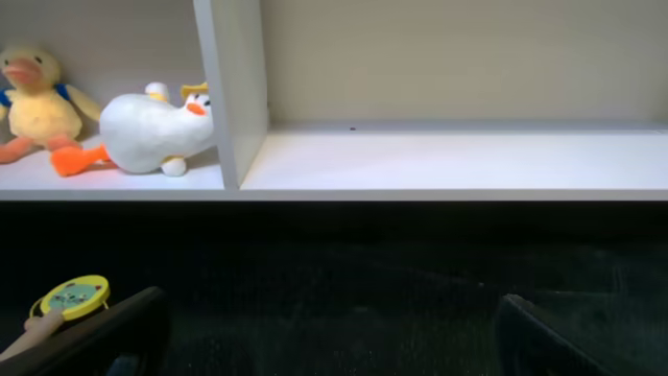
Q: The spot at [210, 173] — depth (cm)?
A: About 33.8 cm.
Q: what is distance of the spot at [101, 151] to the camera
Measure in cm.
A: Estimated at 34.5 cm.
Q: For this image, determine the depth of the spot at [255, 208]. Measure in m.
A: I'd say 0.427 m.
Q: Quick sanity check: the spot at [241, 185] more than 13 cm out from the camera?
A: Yes.
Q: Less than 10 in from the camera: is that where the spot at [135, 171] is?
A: No.
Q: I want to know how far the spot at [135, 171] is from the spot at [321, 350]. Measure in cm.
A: Straight line: 24.6 cm.
